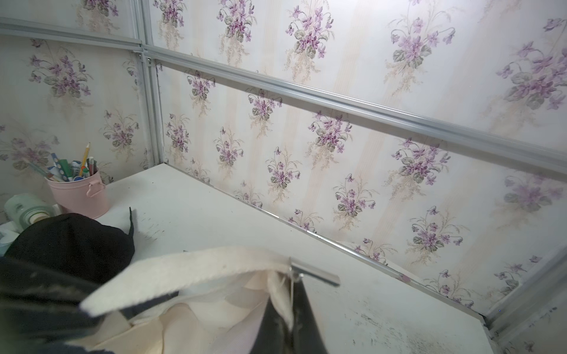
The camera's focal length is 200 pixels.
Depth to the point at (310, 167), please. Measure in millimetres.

612 millimetres

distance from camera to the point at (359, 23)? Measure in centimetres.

44.2 centimetres

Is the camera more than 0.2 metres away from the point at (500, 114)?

yes

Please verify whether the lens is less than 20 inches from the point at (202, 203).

no

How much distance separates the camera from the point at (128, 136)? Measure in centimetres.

71.9 centimetres

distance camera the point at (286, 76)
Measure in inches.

21.4 inches

